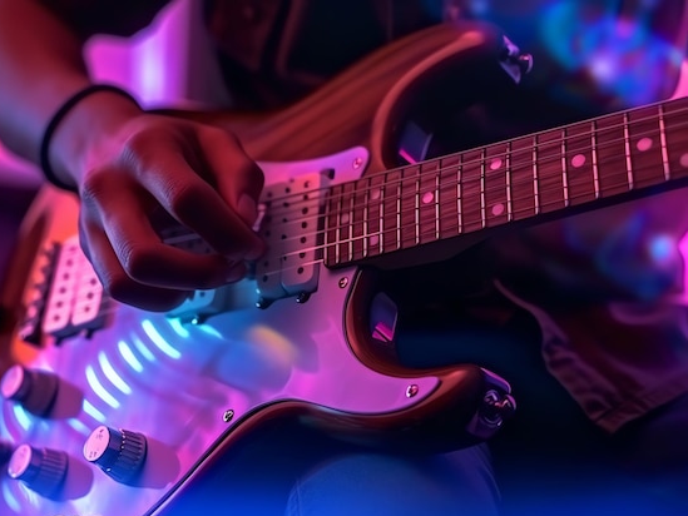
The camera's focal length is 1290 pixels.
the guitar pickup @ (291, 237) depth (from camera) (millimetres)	738
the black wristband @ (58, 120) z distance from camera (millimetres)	815
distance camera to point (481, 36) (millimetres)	738
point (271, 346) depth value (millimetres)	717
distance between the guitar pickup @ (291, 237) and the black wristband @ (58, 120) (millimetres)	183
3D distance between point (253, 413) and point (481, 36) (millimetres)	251
